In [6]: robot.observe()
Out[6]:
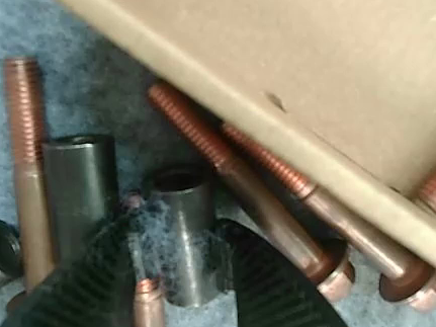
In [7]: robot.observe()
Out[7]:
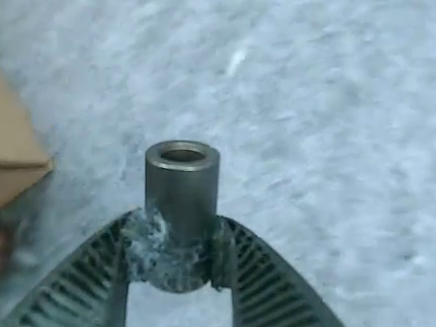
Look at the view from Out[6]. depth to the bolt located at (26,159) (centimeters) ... 11.3
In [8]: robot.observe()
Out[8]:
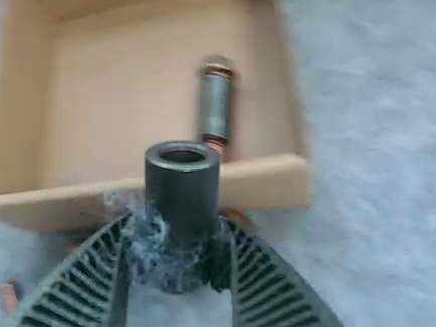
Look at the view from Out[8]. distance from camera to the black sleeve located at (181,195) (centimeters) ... 10.6
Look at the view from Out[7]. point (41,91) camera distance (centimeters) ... 17.5
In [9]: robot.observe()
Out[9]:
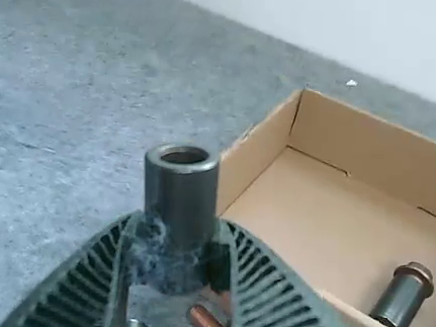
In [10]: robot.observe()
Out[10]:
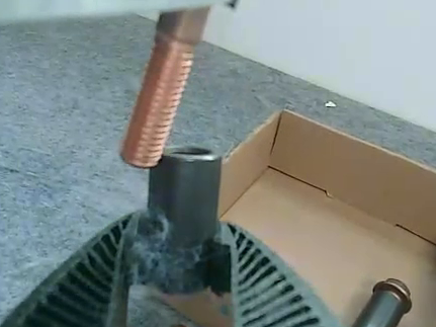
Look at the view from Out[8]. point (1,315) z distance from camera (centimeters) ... 23.9
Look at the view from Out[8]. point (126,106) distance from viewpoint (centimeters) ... 26.6
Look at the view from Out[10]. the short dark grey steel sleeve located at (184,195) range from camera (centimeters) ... 10.6
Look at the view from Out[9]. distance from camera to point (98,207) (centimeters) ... 27.9
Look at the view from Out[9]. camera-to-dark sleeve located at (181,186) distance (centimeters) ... 10.5
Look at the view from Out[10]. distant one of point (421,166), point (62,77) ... point (62,77)
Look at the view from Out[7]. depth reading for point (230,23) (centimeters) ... 16.1
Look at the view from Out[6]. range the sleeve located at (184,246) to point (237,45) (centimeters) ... 5.1
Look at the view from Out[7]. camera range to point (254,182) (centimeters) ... 16.0
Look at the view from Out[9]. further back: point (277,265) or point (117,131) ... point (117,131)
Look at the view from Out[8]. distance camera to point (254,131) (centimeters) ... 24.1
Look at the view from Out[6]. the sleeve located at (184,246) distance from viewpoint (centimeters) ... 10.6
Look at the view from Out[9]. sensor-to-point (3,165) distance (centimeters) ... 29.5
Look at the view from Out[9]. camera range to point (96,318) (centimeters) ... 8.8
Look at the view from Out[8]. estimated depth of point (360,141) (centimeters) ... 22.6
